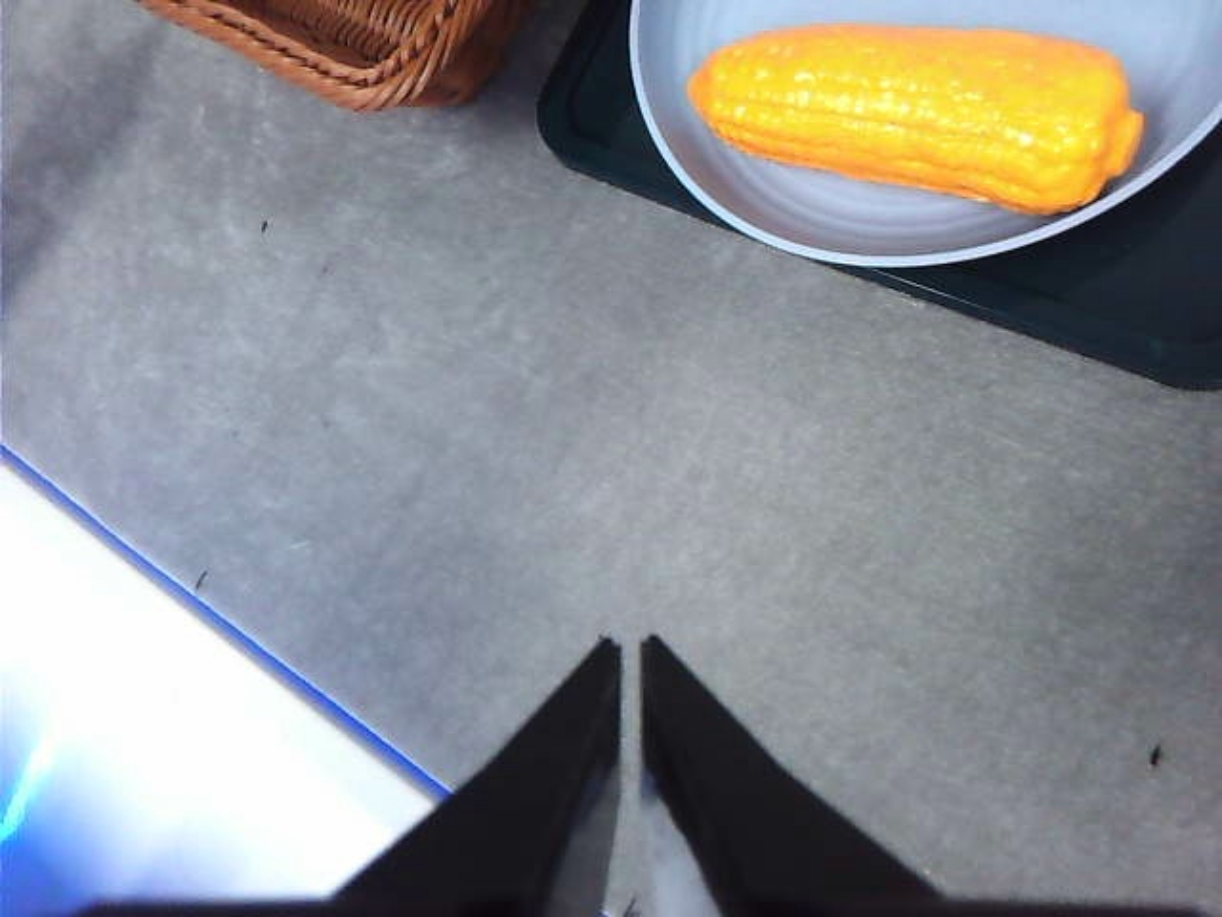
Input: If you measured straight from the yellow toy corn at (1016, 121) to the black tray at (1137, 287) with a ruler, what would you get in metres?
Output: 0.067
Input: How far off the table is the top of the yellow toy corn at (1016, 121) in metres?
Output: 0.052
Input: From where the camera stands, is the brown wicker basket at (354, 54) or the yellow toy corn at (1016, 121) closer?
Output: yellow toy corn
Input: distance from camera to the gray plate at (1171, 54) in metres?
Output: 0.264
